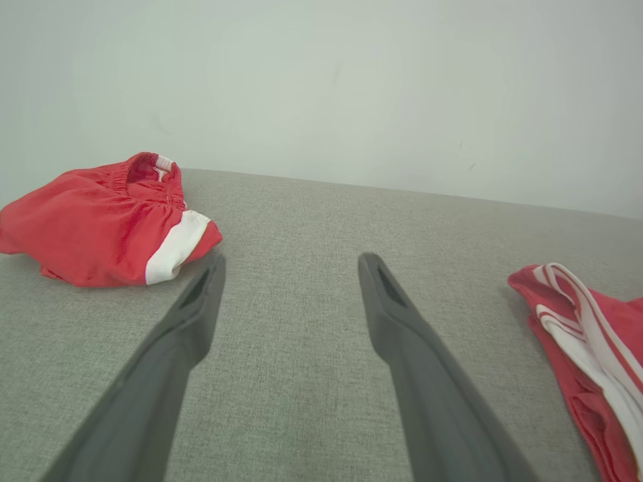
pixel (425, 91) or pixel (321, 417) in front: pixel (321, 417)
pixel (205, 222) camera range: 10.2 inches
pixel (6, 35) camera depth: 19.8 inches
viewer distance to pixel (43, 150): 23.6 inches
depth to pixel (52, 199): 9.5 inches
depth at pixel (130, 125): 22.7 inches
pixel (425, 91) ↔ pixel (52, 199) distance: 21.3 inches
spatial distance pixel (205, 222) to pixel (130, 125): 18.1 inches
